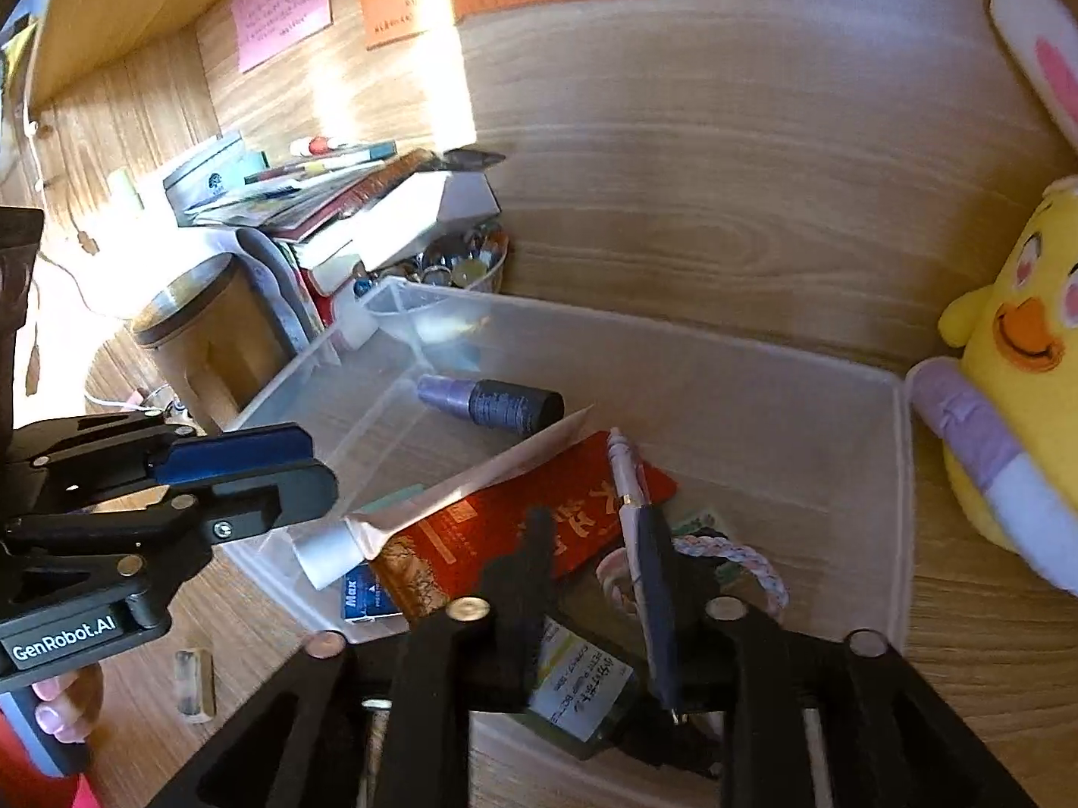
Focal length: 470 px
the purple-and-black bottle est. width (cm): 2.5
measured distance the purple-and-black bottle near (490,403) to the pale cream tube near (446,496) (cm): 6.1
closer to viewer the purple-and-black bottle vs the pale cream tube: pale cream tube
